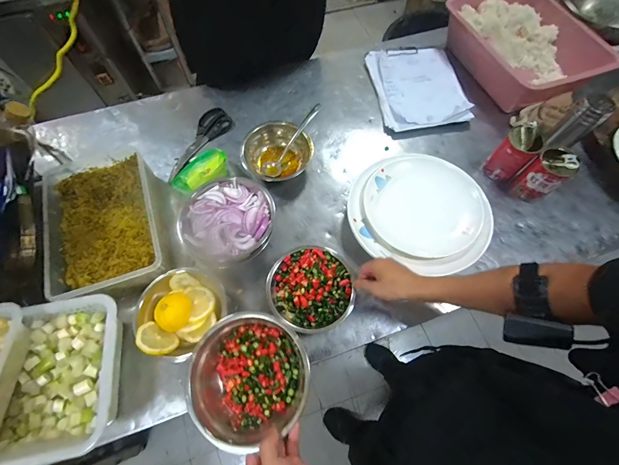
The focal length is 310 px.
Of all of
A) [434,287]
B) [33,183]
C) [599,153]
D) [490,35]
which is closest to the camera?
[434,287]

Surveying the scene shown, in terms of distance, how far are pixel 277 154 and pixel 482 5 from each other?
693 millimetres

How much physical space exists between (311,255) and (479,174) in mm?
468

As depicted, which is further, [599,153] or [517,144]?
[599,153]

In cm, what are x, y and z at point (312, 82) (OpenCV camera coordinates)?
(0.7, -42.2, 86.1)

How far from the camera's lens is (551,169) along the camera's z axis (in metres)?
0.62

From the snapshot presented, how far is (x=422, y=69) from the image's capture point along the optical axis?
86.4cm

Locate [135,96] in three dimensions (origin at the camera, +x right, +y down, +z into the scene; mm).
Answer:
(-884, -688, 1550)

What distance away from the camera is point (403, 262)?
0.61 meters

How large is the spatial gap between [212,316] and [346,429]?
0.83 meters

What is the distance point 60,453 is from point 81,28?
57.84 inches

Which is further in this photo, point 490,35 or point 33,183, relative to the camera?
point 490,35

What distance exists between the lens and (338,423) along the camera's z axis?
1133 millimetres

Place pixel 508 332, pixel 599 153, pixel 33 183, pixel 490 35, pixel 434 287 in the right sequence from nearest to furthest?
pixel 508 332, pixel 434 287, pixel 33 183, pixel 599 153, pixel 490 35

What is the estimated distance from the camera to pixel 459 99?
2.637 feet

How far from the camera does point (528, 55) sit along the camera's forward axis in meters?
0.88

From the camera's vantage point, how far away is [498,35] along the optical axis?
2.736 ft

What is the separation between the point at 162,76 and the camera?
169.4cm

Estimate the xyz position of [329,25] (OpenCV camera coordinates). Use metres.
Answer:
(0.155, -1.636, 2.419)

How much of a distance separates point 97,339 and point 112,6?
1559 millimetres

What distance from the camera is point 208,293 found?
0.61m

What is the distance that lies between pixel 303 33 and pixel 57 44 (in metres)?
1.05

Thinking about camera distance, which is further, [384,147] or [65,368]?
[384,147]
